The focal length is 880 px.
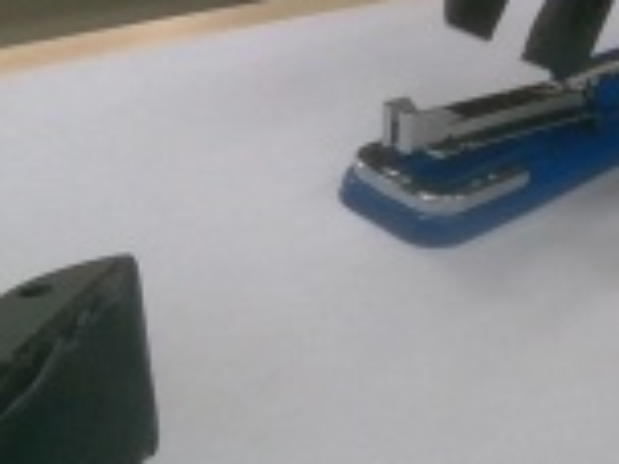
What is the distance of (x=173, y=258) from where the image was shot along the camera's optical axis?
0.950ft

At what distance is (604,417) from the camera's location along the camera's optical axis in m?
0.22

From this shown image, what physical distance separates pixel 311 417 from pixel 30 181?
0.16m

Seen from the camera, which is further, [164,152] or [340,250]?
[164,152]

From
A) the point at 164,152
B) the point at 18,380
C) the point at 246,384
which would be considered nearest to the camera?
the point at 18,380

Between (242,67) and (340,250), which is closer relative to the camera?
(340,250)

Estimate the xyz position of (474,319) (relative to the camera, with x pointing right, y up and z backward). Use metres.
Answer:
(0.049, -0.026, -0.257)

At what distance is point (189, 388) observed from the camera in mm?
234

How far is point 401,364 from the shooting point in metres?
0.24

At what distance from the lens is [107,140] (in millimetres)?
368

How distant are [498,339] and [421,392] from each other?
0.03 metres

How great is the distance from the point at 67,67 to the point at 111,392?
372 mm

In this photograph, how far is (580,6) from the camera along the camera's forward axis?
280mm

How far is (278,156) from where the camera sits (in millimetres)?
354

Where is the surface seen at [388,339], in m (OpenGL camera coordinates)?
(0.023, -0.030, -0.249)

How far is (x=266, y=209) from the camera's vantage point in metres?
0.32

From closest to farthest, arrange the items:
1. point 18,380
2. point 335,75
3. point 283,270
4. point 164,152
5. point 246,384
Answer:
1. point 18,380
2. point 246,384
3. point 283,270
4. point 164,152
5. point 335,75

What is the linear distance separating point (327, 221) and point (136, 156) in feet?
0.29

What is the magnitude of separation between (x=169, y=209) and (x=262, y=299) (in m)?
0.07

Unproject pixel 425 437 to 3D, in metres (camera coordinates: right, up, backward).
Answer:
(0.029, -0.050, -0.215)

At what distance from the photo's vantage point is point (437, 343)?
247 mm

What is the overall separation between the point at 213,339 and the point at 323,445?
0.173 feet
